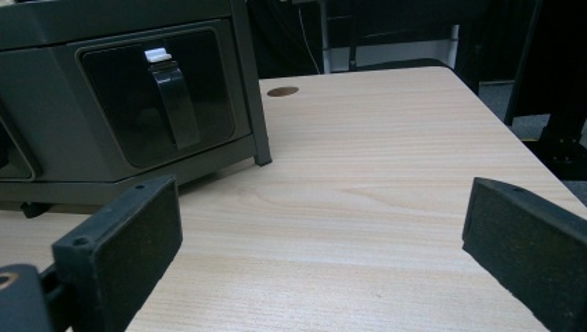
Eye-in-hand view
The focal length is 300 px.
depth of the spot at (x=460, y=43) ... 171.3 cm.
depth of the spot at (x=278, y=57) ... 218.7 cm.
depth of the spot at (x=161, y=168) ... 25.8 cm.
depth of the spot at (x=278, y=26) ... 207.3 cm.
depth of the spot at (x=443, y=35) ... 173.6 cm.
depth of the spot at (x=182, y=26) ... 22.3 cm.
